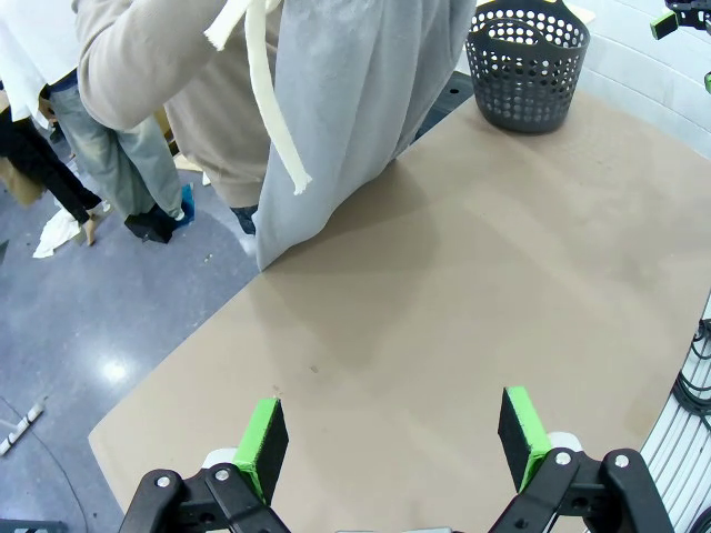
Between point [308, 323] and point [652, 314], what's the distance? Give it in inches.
about 19.8 in

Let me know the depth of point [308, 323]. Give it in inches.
about 22.2 in

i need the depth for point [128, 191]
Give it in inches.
about 75.3 in

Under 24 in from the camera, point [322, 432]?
yes

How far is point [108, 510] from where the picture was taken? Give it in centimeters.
about 125.6 cm

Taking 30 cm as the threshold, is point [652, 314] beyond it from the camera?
yes

